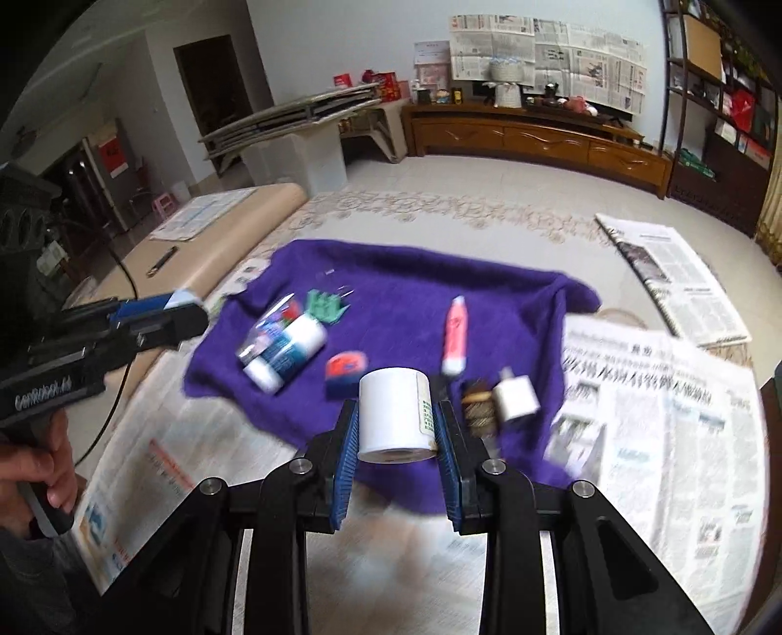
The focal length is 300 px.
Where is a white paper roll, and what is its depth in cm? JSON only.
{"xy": [395, 400], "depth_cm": 10.6}
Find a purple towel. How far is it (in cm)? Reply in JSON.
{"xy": [403, 294], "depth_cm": 31.5}
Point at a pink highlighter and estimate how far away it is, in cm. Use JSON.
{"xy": [454, 355], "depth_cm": 24.1}
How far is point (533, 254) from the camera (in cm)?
33.9
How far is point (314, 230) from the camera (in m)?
0.456
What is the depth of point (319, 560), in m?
0.163
